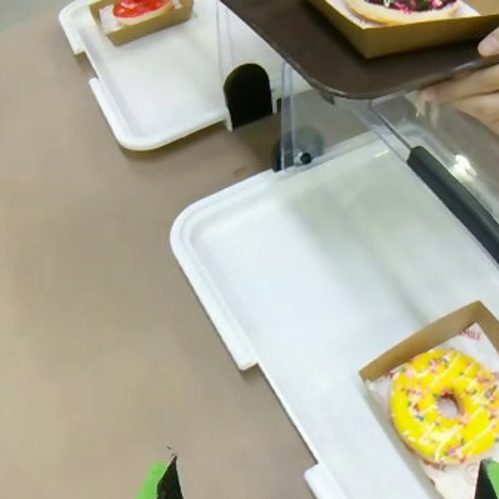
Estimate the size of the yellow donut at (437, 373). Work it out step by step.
True size ≈ 9.0 cm
Edges: (420, 354), (471, 456)
Size in the image = √((471 − 420)² + (456 − 354)²) = 114 px
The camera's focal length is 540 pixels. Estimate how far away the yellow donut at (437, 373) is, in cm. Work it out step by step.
Distance = focal length × true size ÷ size in the image = 540 × 9.0 ÷ 114 = 42.6 cm
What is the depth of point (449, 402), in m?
0.412
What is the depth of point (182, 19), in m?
0.695
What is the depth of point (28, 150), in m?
0.587
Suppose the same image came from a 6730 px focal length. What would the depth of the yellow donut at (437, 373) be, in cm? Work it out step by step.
Distance = focal length × true size ÷ size in the image = 6730 × 9.0 ÷ 114 = 531.3 cm
